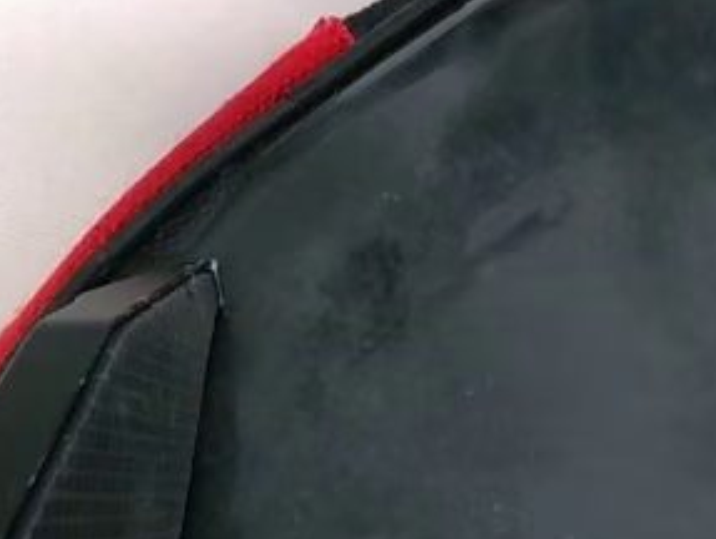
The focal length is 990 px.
Distance of the spot at pixel column 118, row 430 from camera < 5.5cm? (Y/N) N
What's the depth of the spot at pixel column 113, row 467 in this frame, in centimeters? approx. 7.3cm
For the spot at pixel column 238, row 1 and the spot at pixel column 367, row 96, whose distance to the camera is larger? the spot at pixel column 238, row 1
